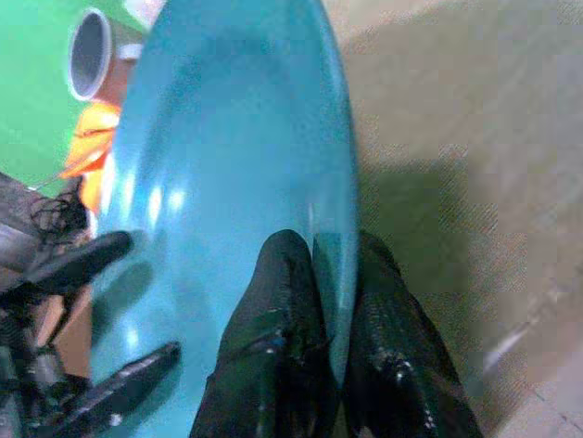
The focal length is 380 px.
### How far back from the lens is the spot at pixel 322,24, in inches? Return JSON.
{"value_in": 2.9}

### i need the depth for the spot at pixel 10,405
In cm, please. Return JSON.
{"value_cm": 17.0}

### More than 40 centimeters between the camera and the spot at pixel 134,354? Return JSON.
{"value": false}

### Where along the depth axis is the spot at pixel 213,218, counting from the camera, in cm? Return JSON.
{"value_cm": 17.4}

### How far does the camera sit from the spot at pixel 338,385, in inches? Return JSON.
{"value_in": 2.5}

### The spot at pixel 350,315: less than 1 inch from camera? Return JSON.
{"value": false}

